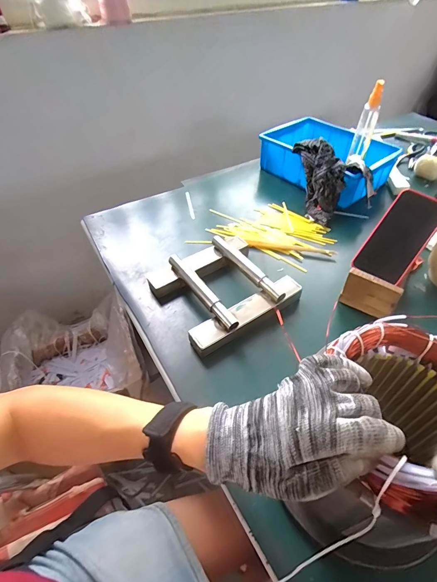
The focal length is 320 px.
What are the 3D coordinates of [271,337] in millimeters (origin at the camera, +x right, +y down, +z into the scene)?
(81, 71, 485)

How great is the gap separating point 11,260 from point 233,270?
2.961ft

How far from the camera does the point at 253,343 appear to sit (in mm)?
479

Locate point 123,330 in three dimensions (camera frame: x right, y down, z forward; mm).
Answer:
(-258, 107, 870)

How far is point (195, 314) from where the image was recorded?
1.710 feet

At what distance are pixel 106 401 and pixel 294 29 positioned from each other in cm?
168.3

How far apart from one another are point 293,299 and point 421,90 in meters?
1.69

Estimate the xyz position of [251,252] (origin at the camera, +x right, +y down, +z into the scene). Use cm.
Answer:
(6.4, -7.5, 61.3)

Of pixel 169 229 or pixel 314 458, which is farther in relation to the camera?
pixel 169 229

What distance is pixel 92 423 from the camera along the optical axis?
0.28 meters

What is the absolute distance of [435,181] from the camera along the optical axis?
78.8 cm

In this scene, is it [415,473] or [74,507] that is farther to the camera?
[74,507]

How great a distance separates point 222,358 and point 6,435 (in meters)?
0.27

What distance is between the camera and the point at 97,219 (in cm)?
68.4

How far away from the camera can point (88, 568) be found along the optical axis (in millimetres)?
417

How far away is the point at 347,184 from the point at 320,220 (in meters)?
0.10

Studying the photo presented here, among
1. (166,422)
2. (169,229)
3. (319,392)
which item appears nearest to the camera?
(319,392)

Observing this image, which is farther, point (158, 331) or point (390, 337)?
point (158, 331)

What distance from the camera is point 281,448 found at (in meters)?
0.21

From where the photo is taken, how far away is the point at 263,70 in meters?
1.48

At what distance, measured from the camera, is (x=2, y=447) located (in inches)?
10.76

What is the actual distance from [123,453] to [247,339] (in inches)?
9.71

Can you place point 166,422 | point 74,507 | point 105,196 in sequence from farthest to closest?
point 105,196, point 74,507, point 166,422
